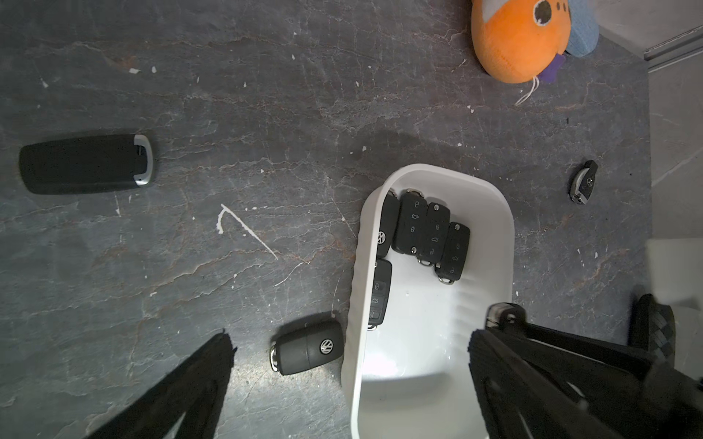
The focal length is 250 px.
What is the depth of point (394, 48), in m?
0.296
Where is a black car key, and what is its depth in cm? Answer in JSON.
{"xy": [313, 345], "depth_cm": 23.0}
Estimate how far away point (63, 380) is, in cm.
18.4
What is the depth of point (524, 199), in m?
0.359
